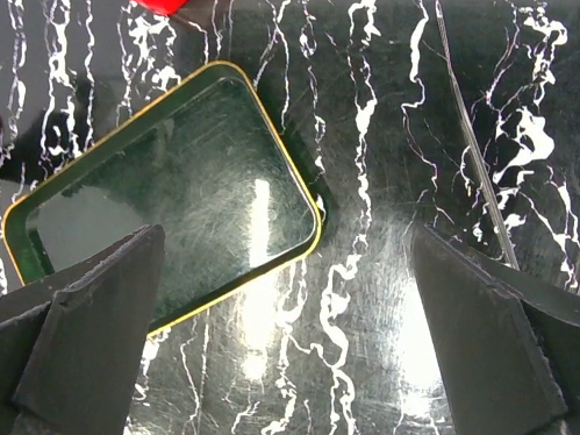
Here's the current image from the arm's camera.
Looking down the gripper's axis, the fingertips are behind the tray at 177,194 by 0.179 meters.
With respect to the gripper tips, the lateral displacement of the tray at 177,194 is 0.104 meters left.
